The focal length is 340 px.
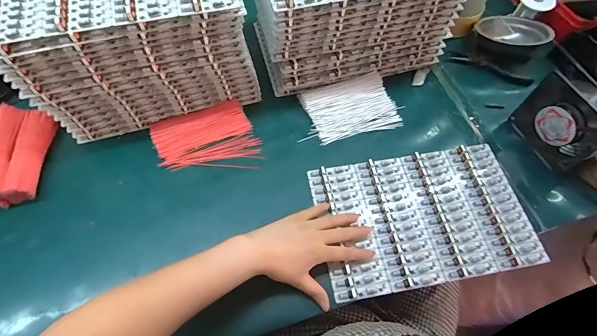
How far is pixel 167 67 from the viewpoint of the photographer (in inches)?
18.52

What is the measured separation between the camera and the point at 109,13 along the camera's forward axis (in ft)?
1.311

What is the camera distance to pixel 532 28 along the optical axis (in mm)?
646

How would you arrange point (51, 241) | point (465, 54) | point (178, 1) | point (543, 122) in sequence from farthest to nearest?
point (465, 54)
point (543, 122)
point (51, 241)
point (178, 1)

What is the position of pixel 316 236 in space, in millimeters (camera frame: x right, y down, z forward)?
(23, 90, 442)

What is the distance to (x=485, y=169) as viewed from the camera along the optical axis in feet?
1.743

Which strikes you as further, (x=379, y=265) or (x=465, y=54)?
(x=465, y=54)

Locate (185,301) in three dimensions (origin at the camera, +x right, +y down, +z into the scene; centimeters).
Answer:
(-11.0, 13.1, 33.1)

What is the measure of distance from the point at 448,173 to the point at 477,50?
0.913 feet

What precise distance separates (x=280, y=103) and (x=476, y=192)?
0.347 meters

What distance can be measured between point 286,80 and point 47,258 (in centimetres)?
42.9

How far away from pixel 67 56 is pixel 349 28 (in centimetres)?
37.7

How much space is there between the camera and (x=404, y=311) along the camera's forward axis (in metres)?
0.535

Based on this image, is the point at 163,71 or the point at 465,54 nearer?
the point at 163,71

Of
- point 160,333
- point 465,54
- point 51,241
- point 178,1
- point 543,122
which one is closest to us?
point 160,333

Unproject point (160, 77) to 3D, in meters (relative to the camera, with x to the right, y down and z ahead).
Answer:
(-0.195, -0.128, 0.477)

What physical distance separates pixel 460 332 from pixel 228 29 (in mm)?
1121

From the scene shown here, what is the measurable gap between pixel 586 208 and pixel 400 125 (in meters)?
0.299

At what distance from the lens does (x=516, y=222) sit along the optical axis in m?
0.492

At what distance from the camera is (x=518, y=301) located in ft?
2.822

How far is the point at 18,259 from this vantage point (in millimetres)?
443

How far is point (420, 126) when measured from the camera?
57.9 cm
